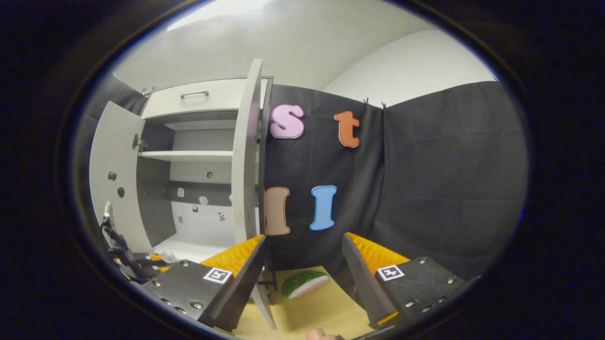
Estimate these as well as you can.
### Pixel (359,165) is how far from the camera?
Approximately 87.4 cm.

### Estimate the distance between the camera and pixel (278,93).
Approximately 79.5 cm.

### Is the distance from the camera to pixel (288,185) smaller than the distance from the camera to pixel (316,78)?
Yes.

